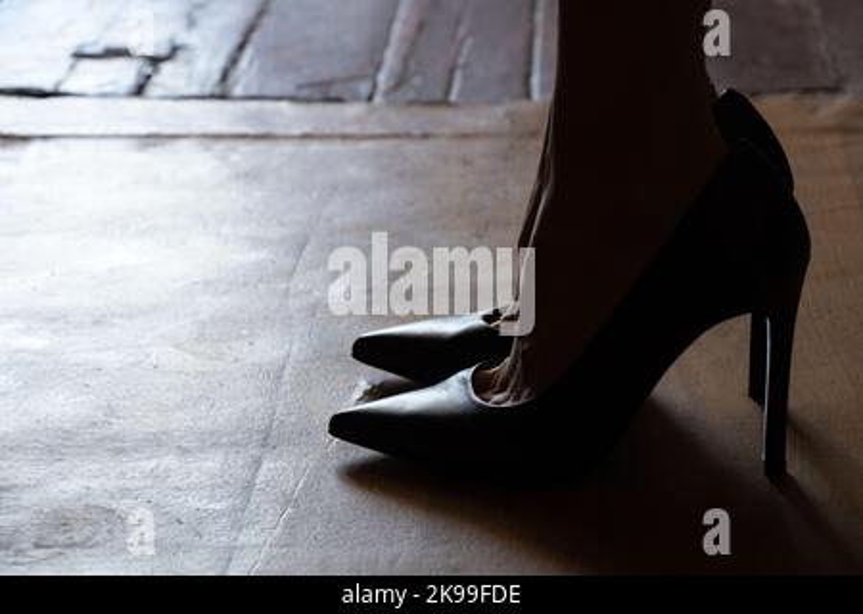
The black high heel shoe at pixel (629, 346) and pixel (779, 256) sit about 83 mm from each other.
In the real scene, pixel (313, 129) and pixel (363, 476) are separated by 461 mm, point to point.
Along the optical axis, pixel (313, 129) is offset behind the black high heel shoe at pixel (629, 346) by 464 mm.
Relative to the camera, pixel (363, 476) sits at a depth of 1147 mm.
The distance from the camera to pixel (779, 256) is 1087 mm.
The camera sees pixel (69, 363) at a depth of 1265 mm.
